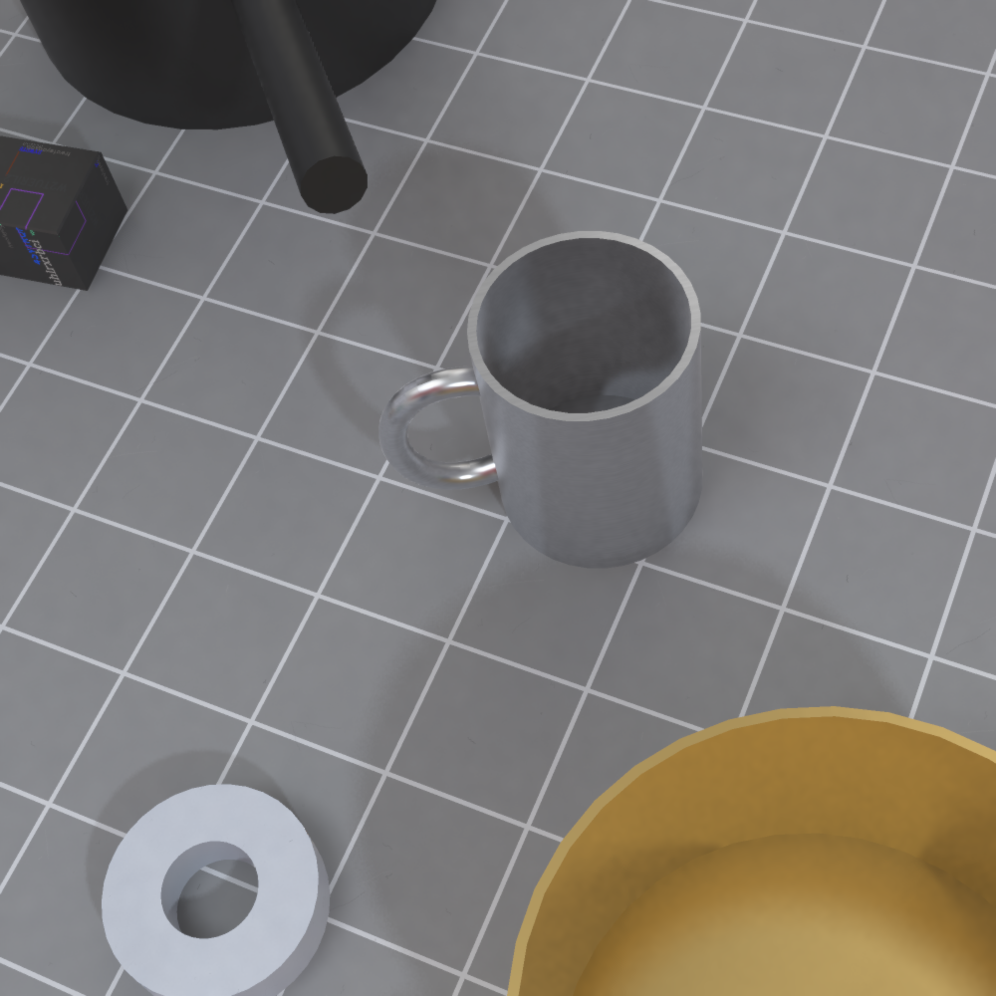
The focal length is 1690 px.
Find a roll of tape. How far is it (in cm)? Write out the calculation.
Position in the image: (195, 845)
Edges: (103, 889), (329, 889)
Apparent size = 329 - 103 = 226 px
Real size ≈ 7.3 cm
Depth = focal length · real size / apparent size = 1690 · 7.3 / 226 = 54.6 cm
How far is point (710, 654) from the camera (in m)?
0.584
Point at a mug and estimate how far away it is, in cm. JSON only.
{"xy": [577, 358], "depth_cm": 61.6}
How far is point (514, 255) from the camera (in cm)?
55.7
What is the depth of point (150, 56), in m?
0.697
